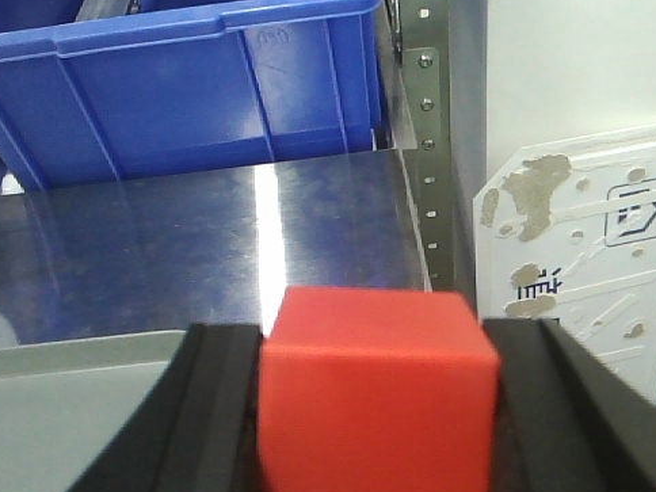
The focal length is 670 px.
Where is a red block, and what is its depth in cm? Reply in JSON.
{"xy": [377, 380], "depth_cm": 8.7}
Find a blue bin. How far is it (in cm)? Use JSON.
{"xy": [244, 58], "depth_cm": 51.2}
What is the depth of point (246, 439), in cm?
9.8
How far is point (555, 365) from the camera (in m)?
0.098
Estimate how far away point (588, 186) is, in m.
0.888
